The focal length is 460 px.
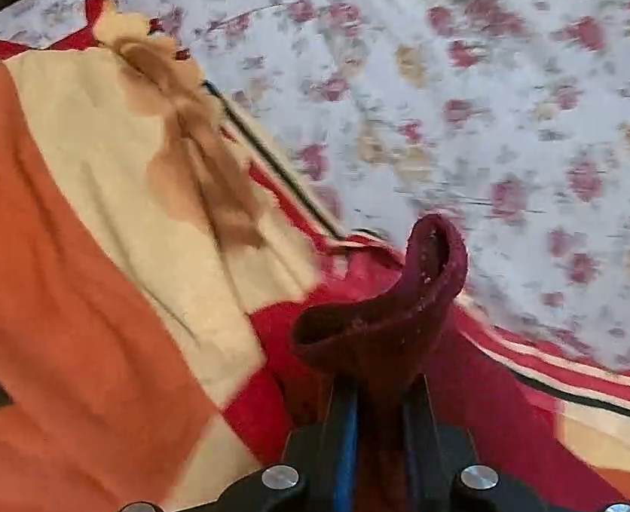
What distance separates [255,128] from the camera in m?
0.302

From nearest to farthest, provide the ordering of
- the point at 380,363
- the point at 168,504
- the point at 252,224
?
the point at 380,363
the point at 168,504
the point at 252,224

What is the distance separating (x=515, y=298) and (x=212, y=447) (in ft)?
0.676

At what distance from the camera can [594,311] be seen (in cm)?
27.0

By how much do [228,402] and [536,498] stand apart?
0.571 ft

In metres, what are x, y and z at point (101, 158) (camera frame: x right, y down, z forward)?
(-0.114, -0.051, 0.224)

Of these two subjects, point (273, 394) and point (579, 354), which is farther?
point (579, 354)

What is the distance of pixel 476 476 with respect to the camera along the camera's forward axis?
0.241ft

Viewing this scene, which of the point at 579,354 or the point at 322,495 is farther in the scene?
the point at 579,354

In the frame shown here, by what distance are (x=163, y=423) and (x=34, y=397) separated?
0.195ft

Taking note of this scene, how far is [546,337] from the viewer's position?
0.920 feet

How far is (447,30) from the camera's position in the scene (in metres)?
0.279

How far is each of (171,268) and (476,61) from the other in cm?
22.9

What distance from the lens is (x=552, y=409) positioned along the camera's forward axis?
0.258m

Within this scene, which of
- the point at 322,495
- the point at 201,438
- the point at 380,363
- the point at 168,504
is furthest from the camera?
the point at 201,438

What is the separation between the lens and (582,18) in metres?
0.251

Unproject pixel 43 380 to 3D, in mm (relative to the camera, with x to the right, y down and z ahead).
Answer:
(-113, 49, 162)

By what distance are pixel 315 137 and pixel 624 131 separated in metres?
0.212

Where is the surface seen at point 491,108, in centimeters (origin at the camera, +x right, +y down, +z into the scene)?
(11.2, -9.7, 27.5)

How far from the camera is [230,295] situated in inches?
9.03

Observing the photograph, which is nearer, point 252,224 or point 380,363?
point 380,363

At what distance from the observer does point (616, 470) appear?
9.10 inches

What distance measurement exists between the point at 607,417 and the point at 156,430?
0.279 meters
